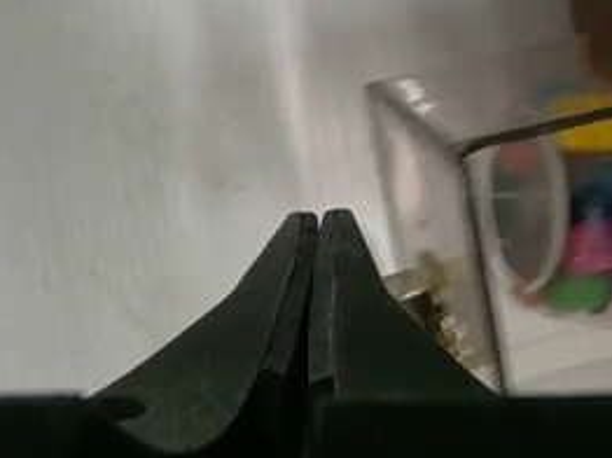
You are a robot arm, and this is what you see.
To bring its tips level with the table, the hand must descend twelve centimetres.
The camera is twenty-six centimetres above the table.
